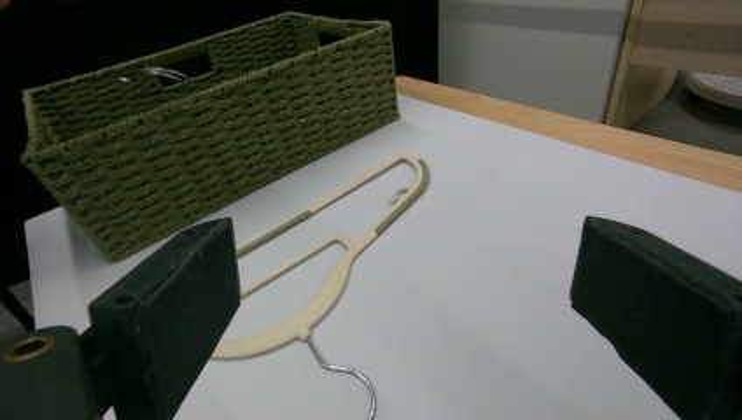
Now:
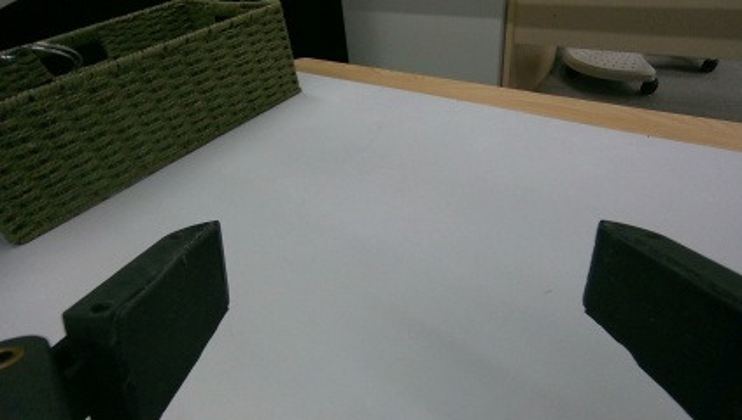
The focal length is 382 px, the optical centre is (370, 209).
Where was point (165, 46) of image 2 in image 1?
[270, 70]
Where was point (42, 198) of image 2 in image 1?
[138, 219]
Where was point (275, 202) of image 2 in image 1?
[368, 254]
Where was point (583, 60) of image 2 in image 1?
[712, 85]
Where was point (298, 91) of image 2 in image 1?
[396, 118]
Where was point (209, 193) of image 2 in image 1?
[296, 231]
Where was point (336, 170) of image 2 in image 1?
[438, 223]
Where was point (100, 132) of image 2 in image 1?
[198, 155]
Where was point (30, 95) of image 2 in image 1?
[140, 118]
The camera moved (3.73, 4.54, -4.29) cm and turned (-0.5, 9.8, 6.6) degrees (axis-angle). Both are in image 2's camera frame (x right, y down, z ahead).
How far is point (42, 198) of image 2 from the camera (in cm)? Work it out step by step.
Same point in image 1: (138, 219)
Lens distortion: small
Without the rotation = (138, 219) rotated by (0.5, -9.8, -6.6) degrees = (40, 251)
Parallax in y = 251 - 198 = 53 px
Pixels from centre = 251 - 209 = 42 px
Depth = (focal length · move down - pixels from centre · move ahead) / parallax = (382 · 4.54 - 42 · (-4.29)) / 53 = (1734.28 - (-180.18)) / 53 = 1914.46 / 53 = 36.1 cm
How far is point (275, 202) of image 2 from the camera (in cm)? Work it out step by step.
Same point in image 1: (368, 254)
Lens distortion: small
Without the rotation = (368, 254) rotated by (0.5, -9.8, -6.6) degrees = (307, 255)
Parallax in y = 255 - 202 = 53 px
Pixels from centre = 255 - 209 = 46 px
Depth = (focal length · move down - pixels from centre · move ahead) / parallax = (382 · 4.54 - 46 · (-4.29)) / 53 = (1734.28 - (-197.34)) / 53 = 1931.62 / 53 = 36.4 cm
